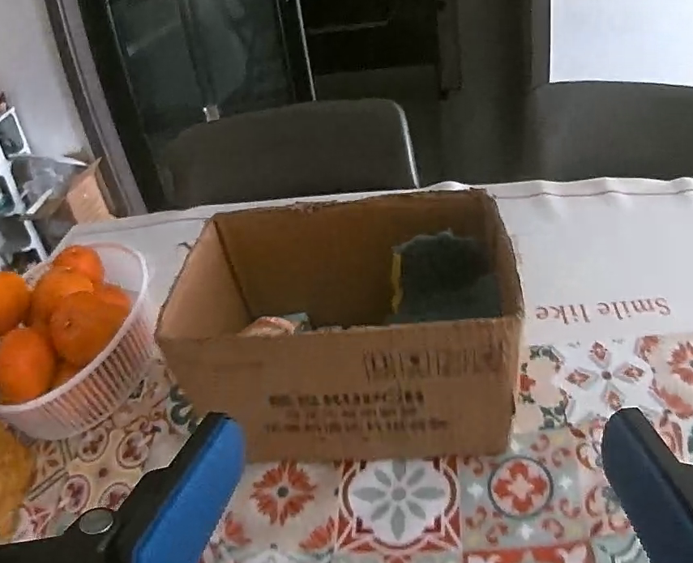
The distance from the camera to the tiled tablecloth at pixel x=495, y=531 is 31.5 cm.
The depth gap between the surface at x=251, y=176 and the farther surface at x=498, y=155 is 101.0 cm.
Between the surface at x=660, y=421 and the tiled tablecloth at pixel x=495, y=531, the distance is 17.0 cm.
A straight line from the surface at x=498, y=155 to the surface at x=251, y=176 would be 126.5 cm long.
